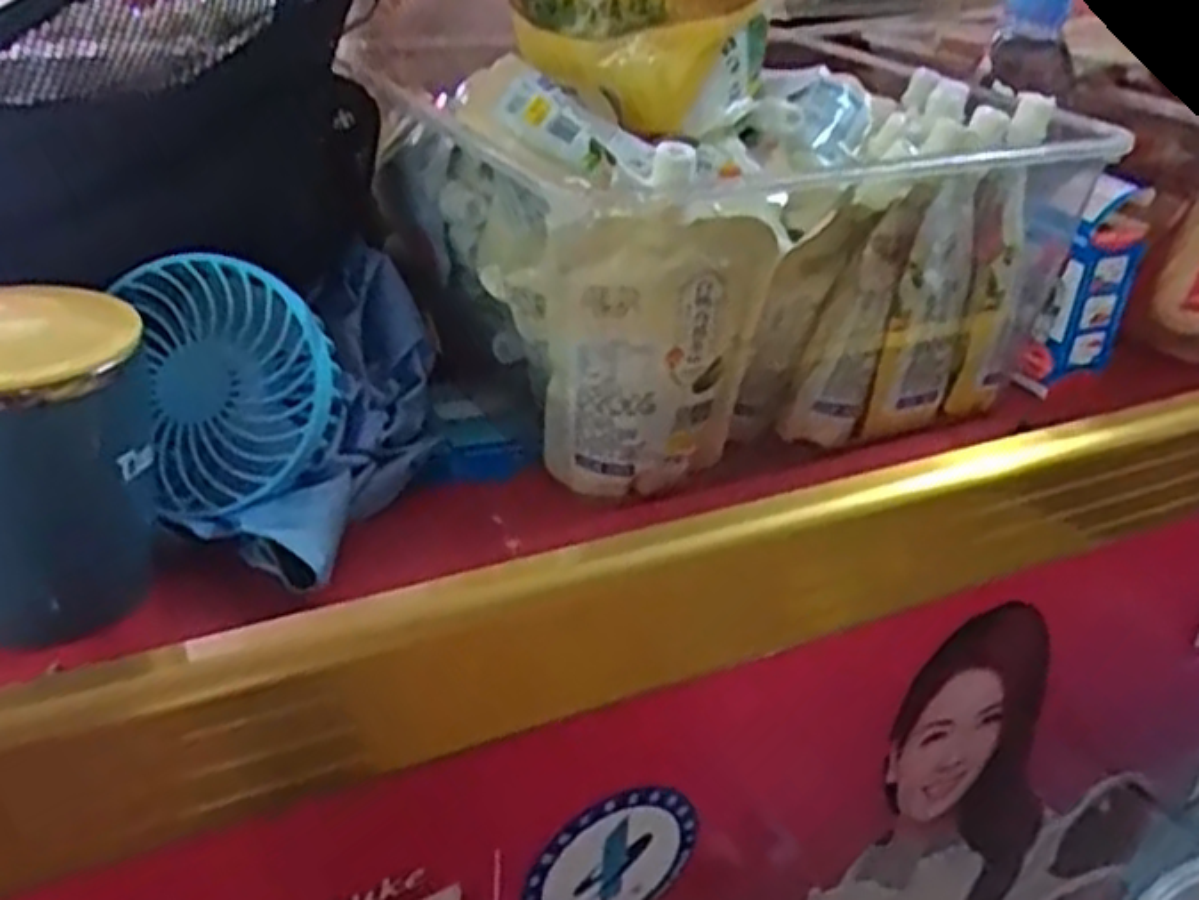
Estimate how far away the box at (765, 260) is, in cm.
57.4
